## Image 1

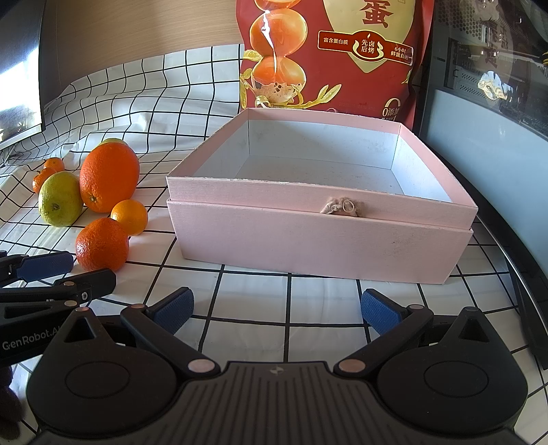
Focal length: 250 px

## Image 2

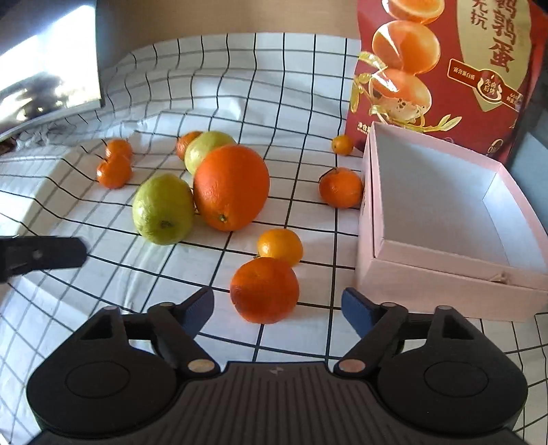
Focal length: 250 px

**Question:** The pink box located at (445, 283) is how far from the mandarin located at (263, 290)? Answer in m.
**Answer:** 0.125 metres

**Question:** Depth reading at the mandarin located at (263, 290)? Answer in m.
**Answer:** 0.154 metres

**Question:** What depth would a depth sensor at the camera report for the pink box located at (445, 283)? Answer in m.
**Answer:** 0.146 metres

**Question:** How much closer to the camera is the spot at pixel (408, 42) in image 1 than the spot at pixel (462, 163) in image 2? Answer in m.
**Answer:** 0.042 metres

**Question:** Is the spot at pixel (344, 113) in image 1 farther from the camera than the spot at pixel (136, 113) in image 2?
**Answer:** no

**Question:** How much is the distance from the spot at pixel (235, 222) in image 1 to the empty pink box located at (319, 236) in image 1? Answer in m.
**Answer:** 0.050 metres

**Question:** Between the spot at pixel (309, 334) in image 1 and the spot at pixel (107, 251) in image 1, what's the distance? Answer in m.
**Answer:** 0.147 metres

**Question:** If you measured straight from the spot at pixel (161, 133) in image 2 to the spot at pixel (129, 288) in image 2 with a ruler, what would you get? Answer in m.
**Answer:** 0.263 metres

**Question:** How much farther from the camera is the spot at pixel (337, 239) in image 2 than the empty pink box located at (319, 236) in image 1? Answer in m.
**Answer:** 0.079 metres

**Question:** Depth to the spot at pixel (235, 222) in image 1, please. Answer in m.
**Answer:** 0.152 metres

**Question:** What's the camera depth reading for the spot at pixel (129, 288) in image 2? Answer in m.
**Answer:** 0.188 metres

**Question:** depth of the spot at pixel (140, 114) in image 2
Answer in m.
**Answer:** 0.364 metres

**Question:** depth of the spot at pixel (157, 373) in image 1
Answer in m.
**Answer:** 0.049 metres

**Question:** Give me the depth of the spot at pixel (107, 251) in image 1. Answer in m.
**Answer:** 0.152 metres

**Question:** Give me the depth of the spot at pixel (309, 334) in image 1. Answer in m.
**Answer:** 0.136 metres

